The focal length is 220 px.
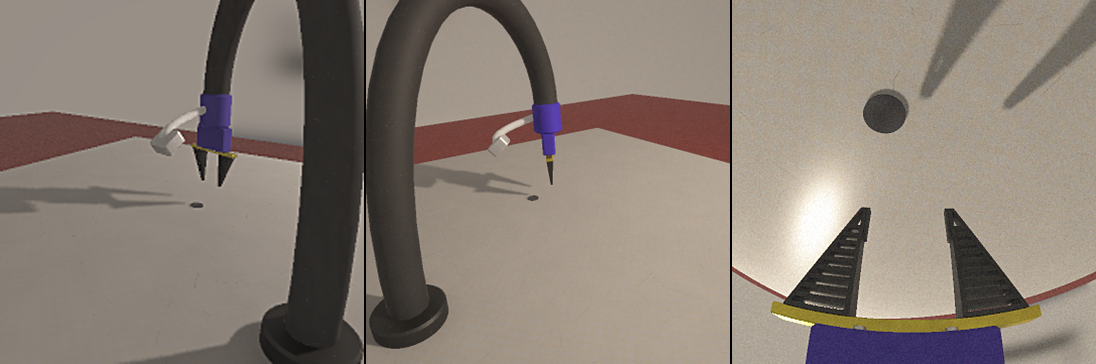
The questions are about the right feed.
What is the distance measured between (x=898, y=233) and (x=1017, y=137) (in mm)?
135

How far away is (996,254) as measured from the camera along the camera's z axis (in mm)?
236

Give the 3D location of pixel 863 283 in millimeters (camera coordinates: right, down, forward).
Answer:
(-79, 164, 315)

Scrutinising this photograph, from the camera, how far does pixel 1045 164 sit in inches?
5.51

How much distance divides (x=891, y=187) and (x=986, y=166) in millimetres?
70

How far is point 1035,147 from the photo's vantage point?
131 millimetres

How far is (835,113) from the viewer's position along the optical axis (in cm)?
11.7

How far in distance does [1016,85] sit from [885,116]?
3.00 inches

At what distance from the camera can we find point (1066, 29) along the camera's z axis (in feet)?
0.244

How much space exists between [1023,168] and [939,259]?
14.8 cm

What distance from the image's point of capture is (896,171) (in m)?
0.147

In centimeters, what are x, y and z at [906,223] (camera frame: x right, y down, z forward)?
(-0.6, 3.7, 19.0)

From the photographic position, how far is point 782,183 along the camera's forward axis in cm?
15.9

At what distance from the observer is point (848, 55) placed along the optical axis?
9.3 centimetres

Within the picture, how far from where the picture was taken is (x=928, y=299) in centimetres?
37.2

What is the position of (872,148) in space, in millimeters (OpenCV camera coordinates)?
(-26, -21, 134)
